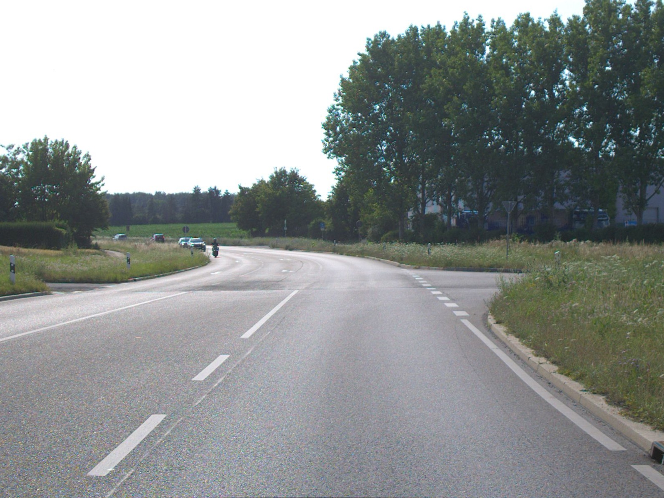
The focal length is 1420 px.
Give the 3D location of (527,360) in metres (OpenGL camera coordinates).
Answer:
(2.44, -1.38, -17.81)

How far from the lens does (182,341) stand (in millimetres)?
20443

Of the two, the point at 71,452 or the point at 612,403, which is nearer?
the point at 71,452

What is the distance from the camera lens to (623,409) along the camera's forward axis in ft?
39.2

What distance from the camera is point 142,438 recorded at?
1072 centimetres

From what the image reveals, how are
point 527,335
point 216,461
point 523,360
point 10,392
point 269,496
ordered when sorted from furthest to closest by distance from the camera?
1. point 527,335
2. point 523,360
3. point 10,392
4. point 216,461
5. point 269,496

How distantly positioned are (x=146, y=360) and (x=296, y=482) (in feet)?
28.1

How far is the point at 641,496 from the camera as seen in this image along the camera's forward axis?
855 centimetres

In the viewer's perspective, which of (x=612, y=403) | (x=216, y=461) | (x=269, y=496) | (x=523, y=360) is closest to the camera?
(x=269, y=496)

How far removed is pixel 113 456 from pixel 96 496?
5.18 feet

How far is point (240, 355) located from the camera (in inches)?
716

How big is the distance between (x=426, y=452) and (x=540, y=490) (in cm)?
160

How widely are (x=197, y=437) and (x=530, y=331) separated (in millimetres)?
9694

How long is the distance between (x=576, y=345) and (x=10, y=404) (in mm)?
6678

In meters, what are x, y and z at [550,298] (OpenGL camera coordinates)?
(3.81, -0.86, -24.92)

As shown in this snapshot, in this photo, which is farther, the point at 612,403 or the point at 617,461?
the point at 612,403

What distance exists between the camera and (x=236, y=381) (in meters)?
15.0

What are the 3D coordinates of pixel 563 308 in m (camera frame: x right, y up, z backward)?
(3.62, -0.92, -22.29)

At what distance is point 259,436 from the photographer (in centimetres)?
1076

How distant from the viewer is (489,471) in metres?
9.41

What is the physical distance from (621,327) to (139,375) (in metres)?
6.21

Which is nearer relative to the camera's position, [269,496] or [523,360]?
[269,496]

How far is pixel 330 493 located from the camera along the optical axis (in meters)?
8.50
